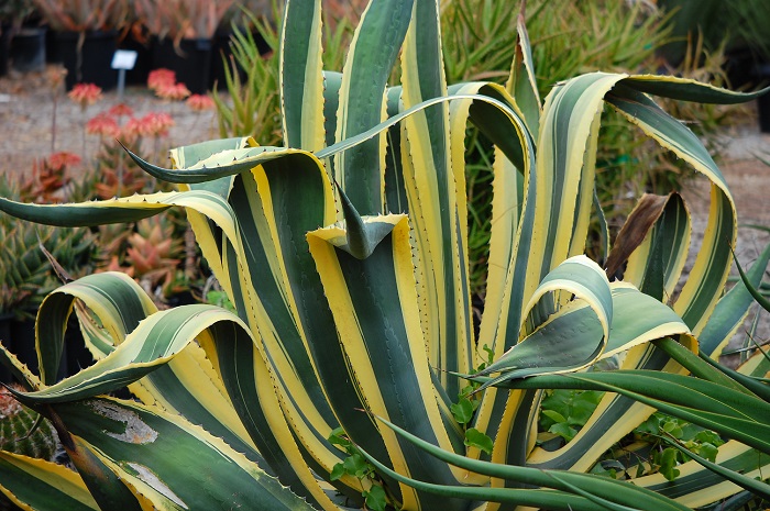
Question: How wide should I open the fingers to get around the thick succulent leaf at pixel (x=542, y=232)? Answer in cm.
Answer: 14

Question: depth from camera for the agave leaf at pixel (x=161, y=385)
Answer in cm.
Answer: 292

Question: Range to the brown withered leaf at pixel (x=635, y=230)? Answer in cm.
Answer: 319

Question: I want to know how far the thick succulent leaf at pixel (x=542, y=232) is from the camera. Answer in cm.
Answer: 312

